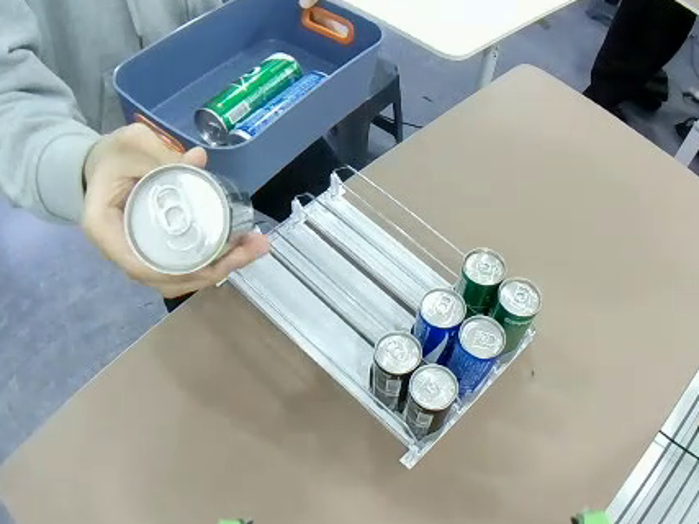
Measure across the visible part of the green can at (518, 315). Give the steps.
Real span: about 4.4 cm
Endpoints: (495, 309), (533, 320)
Span in the image = sqrt((533 - 495)^2 + (320 - 309)^2) = 40 px
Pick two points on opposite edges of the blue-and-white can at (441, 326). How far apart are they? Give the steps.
Real span: about 4.8 cm
Endpoints: (416, 319), (458, 332)
Span in the image = sqrt((458 - 416)^2 + (332 - 319)^2) = 44 px
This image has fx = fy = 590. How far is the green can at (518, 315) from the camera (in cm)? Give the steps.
Distance from the camera = focal length * real span / span in the image = 590 * 4.4 / 40 = 64.9 cm
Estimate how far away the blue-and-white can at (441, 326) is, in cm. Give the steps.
Distance from the camera = focal length * real span / span in the image = 590 * 4.8 / 44 = 64.4 cm
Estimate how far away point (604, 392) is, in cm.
77.6
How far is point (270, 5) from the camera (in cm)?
65.8
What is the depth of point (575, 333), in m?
0.811
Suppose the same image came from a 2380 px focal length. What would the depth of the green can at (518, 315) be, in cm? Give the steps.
Distance from the camera = focal length * real span / span in the image = 2380 * 4.4 / 40 = 261.8 cm
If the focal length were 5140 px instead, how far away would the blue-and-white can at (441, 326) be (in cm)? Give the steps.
Distance from the camera = focal length * real span / span in the image = 5140 * 4.8 / 44 = 560.7 cm
